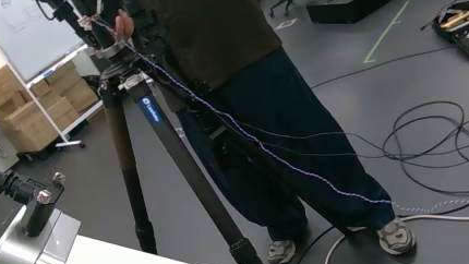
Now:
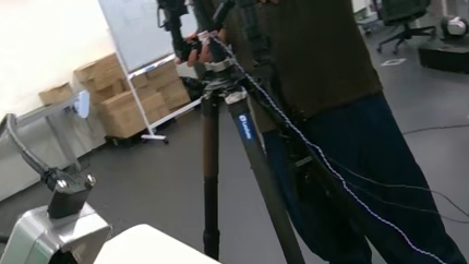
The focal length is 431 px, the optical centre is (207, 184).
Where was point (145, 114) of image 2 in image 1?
[54, 121]
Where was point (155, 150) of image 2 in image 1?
[73, 156]
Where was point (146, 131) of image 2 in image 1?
[59, 139]
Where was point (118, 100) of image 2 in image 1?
[21, 113]
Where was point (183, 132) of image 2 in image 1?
[98, 132]
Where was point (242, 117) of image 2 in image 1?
[145, 100]
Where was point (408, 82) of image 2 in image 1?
[304, 40]
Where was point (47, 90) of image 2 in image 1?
out of view
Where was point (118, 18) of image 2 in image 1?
[0, 26]
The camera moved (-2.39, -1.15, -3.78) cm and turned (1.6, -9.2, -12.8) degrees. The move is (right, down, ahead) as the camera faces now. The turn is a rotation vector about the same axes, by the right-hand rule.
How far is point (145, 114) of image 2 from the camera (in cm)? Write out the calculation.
Match in image 1: (54, 121)
Lens distortion: small
Without the rotation = (54, 121) rotated by (-1.6, 9.2, 12.8) degrees = (144, 112)
Disparity in y = 112 - 114 = -2 px, too small to triangulate
Depth ≈ 493.0 cm
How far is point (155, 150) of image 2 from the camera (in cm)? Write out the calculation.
Match in image 1: (73, 156)
Lens distortion: small
Without the rotation = (73, 156) rotated by (-1.6, 9.2, 12.8) degrees = (153, 148)
Disparity in x = 153 - 155 = -2 px, too small to triangulate
Depth ≈ 453.7 cm
